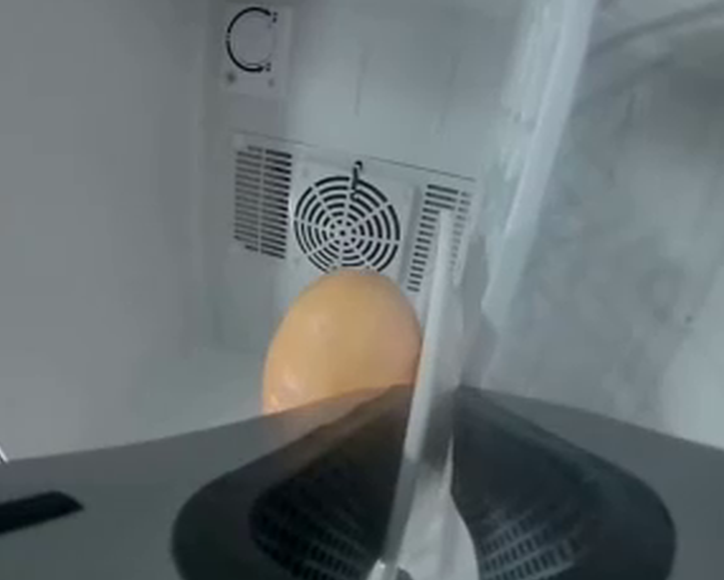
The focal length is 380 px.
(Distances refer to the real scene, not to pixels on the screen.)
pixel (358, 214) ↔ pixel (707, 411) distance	26.1 cm.
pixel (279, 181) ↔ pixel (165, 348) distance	17.3 cm.
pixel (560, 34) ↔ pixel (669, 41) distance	17.1 cm.
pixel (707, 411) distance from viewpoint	17.8 cm.
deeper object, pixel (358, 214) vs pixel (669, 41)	Pixel (358, 214).
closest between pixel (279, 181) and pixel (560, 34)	Pixel (560, 34).
